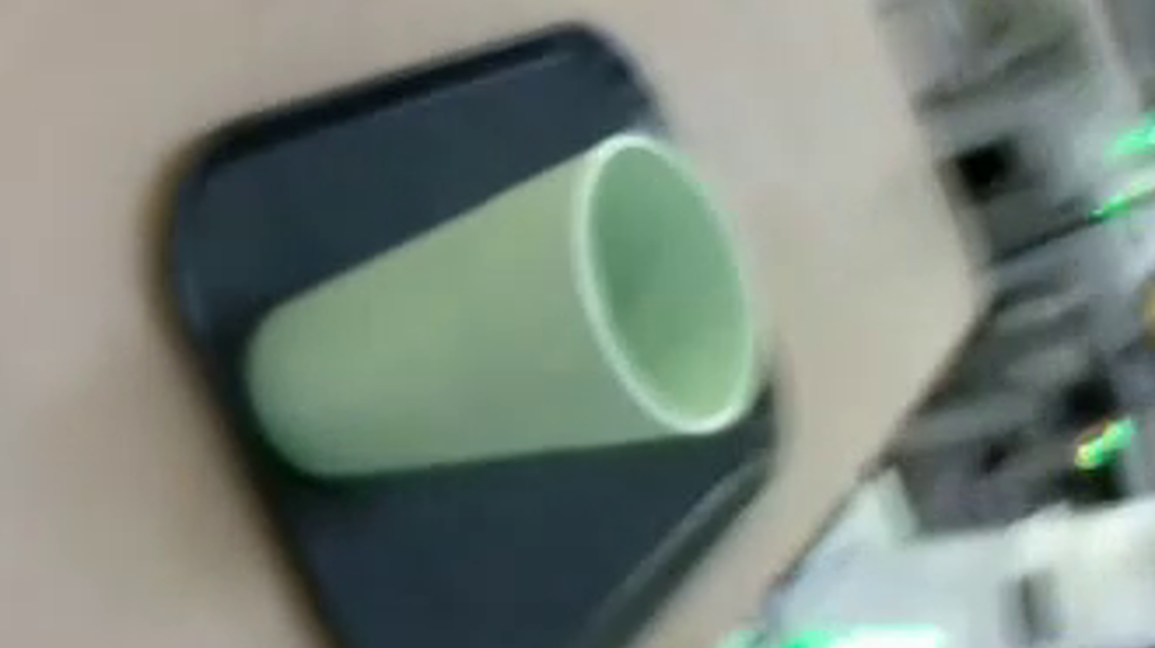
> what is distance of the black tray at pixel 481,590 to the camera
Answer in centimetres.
49.4 centimetres
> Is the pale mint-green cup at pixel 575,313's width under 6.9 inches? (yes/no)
yes
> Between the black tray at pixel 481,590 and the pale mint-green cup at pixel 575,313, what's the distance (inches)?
8.0 inches
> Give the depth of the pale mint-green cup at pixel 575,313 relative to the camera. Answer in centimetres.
32.3 centimetres
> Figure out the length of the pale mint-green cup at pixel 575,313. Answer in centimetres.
16.5 centimetres
